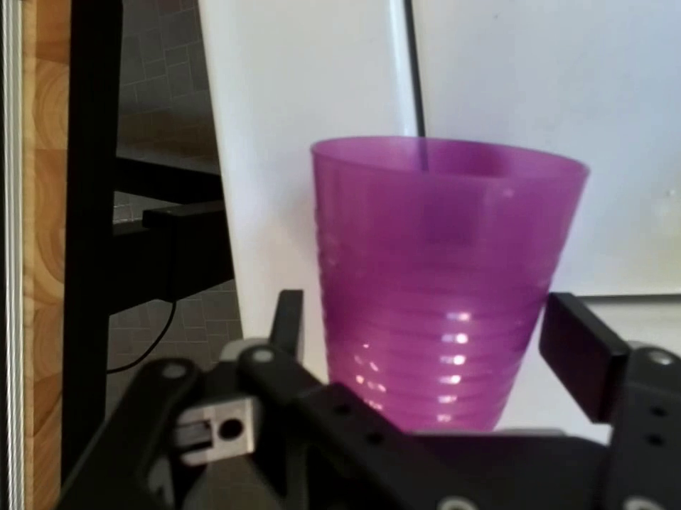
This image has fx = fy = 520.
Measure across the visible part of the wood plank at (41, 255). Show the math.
True size ~ 3.2 cm
Endpoints: (23, 255), (64, 255)
Size in pixels = 64 - 23 = 41 px
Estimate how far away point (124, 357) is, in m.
1.47
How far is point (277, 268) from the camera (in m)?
0.21
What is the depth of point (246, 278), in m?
0.22
